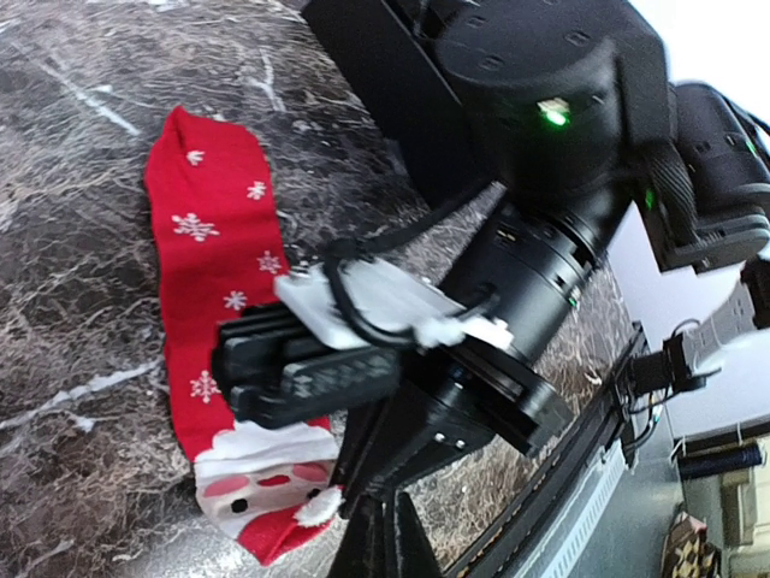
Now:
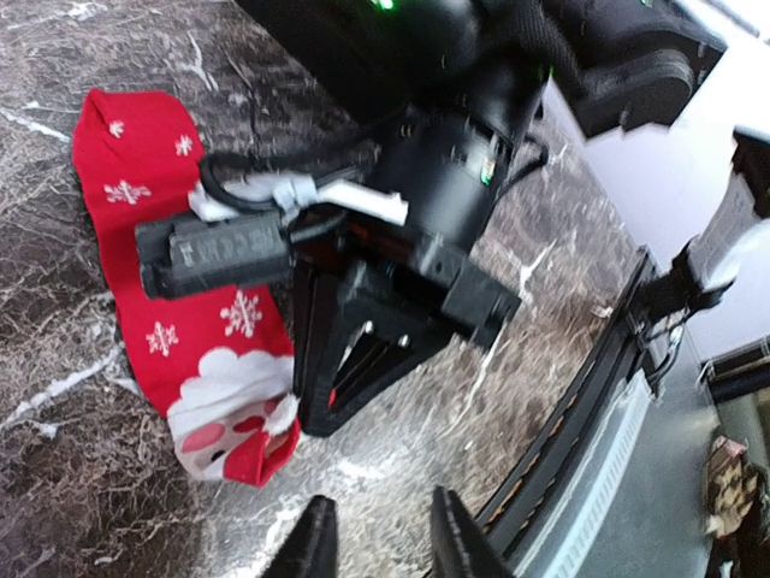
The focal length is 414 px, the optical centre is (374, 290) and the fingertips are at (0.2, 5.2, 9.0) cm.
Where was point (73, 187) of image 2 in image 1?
[137, 183]
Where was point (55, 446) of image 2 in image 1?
[90, 440]
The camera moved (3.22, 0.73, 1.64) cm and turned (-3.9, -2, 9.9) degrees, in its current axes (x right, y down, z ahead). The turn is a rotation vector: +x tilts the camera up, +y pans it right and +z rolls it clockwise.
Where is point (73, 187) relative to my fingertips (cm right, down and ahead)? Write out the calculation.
In image 1: (137, 183)
Lens distortion: too large to triangulate
Estimated depth ≈ 17.7 cm
Right of the camera ≈ -16.2 cm
Down from the camera ≈ -5.6 cm
Offset = (right, down, depth) - fingertips = (-16.2, -5.6, 17.7) - (0.2, 5.2, 9.0) = (-16.4, -10.8, 8.7) cm
Would closing now pinch that exact spot? no
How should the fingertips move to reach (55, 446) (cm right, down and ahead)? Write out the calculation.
In image 1: (90, 440)
Lens distortion: too large to triangulate
Estimated depth ≈ 13.3 cm
Right of the camera ≈ -13.8 cm
Down from the camera ≈ 6.7 cm
Offset = (right, down, depth) - fingertips = (-13.8, 6.7, 13.3) - (0.2, 5.2, 9.0) = (-14.0, 1.5, 4.3) cm
Would closing now pinch that exact spot? no
